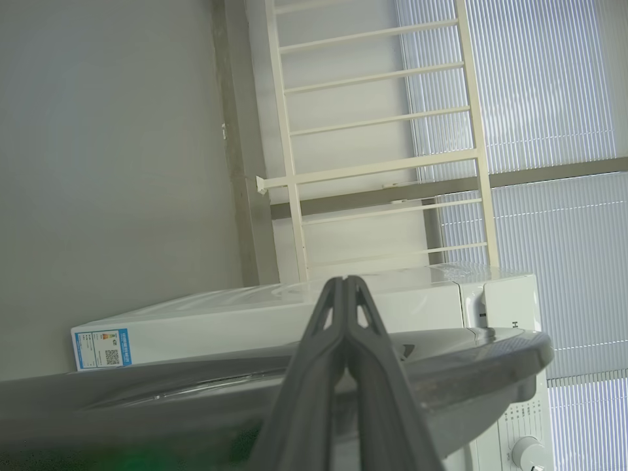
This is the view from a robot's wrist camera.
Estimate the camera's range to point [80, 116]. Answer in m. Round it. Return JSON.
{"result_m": 0.67}

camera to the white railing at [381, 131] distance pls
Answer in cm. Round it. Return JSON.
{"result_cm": 119}

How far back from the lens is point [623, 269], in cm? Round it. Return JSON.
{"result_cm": 104}

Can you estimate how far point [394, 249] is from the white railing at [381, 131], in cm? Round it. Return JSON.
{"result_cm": 45}

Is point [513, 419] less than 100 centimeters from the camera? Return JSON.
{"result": true}

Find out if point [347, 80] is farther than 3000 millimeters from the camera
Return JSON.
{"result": false}

